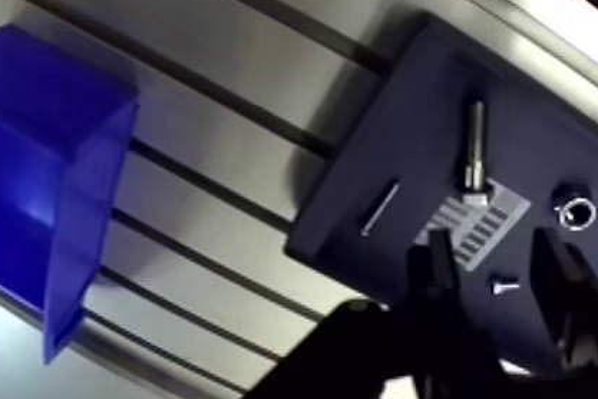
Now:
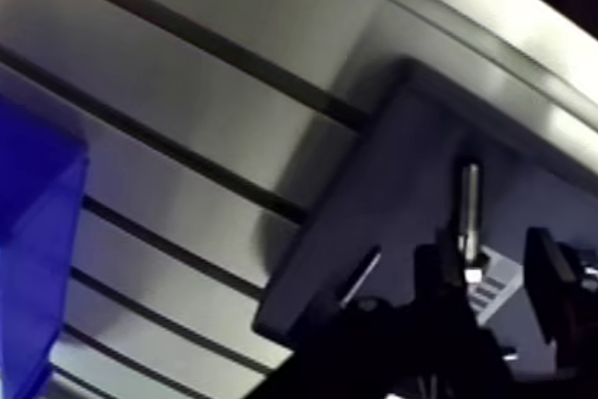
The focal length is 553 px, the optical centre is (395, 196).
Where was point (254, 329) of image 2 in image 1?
[285, 253]
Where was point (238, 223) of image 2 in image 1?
[272, 160]
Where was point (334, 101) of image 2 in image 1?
[361, 48]
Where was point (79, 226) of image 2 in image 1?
[124, 167]
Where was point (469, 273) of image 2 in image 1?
[477, 200]
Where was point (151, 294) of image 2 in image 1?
[187, 231]
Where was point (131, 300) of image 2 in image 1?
[168, 238]
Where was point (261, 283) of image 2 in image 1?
[291, 216]
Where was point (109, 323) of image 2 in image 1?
[145, 262]
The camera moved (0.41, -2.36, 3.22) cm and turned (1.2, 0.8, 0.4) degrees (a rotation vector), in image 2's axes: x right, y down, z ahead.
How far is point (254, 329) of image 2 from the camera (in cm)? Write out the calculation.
Same point in image 1: (285, 253)
Lens distortion: too large to triangulate
Depth ≈ 21.8 cm
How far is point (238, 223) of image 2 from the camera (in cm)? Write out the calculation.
Same point in image 1: (272, 160)
Lens distortion: small
Without the rotation = (272, 160) rotated by (-1.2, -0.8, -0.4) degrees = (264, 172)
Disparity in y = 172 − 223 = -51 px
Pixels from centre = 172 − 196 = -24 px
Depth = (focal length × move down − pixels from centre × move ahead) ÷ disparity = (553 × (-2.36) − (-24) × 3.22) ÷ (-51) = (-1305.08 − (-77.28)) ÷ (-51) = -1227.8 ÷ (-51) = 24.1 cm
